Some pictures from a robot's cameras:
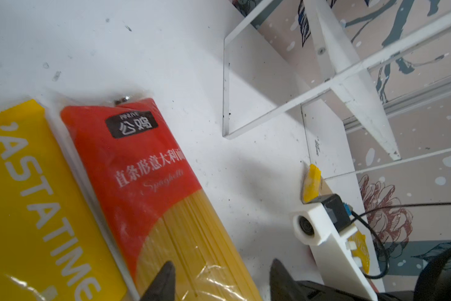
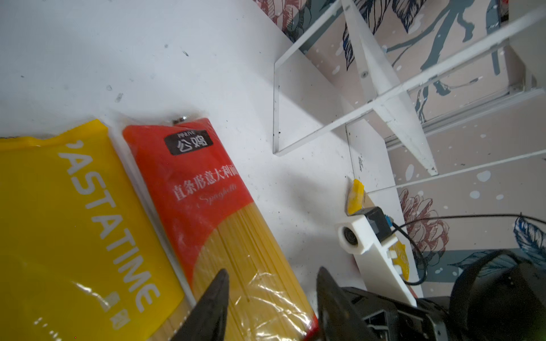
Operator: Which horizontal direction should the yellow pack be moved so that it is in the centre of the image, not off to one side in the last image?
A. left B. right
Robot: B
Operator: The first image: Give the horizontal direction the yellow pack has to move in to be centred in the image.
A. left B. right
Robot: B
